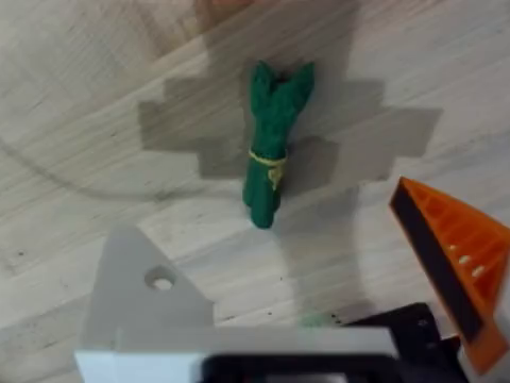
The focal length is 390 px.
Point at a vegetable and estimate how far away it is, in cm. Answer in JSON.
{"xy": [273, 144], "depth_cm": 20.7}
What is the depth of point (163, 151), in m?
0.236
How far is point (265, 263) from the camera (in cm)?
28.2
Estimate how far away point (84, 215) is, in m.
0.259
